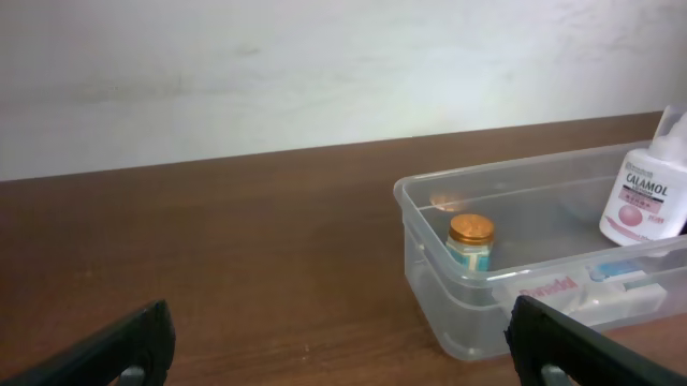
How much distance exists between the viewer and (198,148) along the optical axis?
1.943 ft

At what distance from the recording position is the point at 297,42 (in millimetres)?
533

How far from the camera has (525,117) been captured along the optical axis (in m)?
0.658

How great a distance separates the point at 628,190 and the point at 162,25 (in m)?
0.613

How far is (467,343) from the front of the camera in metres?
0.251

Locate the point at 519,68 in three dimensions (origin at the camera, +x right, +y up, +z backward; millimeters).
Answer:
(306, 221, -608)

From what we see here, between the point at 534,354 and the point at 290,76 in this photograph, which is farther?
the point at 290,76

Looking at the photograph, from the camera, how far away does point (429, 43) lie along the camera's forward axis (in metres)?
0.564

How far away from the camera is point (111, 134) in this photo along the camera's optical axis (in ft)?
1.834

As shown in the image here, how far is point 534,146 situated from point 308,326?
1.618 feet

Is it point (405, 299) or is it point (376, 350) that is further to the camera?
point (405, 299)

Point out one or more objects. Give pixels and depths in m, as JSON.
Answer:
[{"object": "Calamol bottle", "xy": [644, 198], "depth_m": 0.330}]

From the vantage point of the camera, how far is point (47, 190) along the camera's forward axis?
53.2cm

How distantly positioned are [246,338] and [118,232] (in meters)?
0.253

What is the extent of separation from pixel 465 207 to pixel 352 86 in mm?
321

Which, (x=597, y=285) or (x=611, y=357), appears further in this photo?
(x=597, y=285)

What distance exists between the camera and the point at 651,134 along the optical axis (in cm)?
60.5

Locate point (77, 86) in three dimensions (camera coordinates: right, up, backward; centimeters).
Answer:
(-40.1, 16.2, -51.8)
